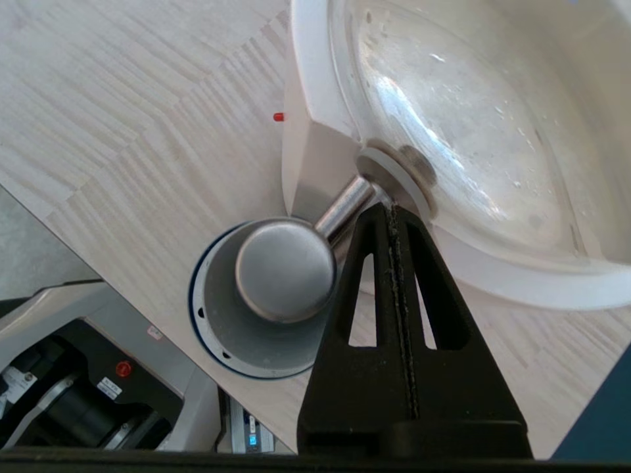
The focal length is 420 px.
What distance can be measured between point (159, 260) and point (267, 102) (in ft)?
0.545

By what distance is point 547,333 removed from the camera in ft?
1.235

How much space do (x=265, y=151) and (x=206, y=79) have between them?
0.082 meters

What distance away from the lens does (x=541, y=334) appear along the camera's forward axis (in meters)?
0.376

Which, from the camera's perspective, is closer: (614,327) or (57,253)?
(614,327)

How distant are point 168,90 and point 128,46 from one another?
51mm

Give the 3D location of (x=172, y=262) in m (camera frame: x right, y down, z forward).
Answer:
(-0.118, 0.021, 0.358)

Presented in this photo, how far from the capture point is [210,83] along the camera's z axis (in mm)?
379

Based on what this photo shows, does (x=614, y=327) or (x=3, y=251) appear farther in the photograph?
(x=3, y=251)

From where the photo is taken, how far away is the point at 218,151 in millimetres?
373

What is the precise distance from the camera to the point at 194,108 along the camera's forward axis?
0.375 m

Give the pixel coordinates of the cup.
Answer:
(254, 341)

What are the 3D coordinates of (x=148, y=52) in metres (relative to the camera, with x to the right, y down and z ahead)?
(-0.145, -0.161, 0.377)

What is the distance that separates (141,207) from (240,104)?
4.85 inches

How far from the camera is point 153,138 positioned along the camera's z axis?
14.53 inches

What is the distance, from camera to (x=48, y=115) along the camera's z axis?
0.362 m

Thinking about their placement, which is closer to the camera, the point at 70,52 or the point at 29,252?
the point at 70,52

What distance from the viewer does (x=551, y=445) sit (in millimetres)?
362
